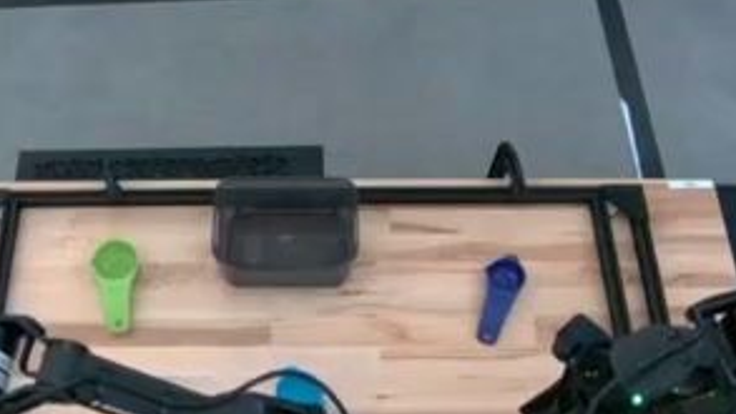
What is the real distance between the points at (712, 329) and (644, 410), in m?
0.105
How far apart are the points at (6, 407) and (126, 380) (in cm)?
10.4
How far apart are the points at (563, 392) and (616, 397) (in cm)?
8.3
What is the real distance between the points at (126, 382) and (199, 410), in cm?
7.3
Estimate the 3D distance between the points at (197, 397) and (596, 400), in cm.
38.2
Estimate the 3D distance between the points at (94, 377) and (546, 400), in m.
0.468
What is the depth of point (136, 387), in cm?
71.1
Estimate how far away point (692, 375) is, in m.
0.665
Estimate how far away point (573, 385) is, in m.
0.831
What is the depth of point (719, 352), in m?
0.683
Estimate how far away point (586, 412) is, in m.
0.741
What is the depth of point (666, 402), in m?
0.744
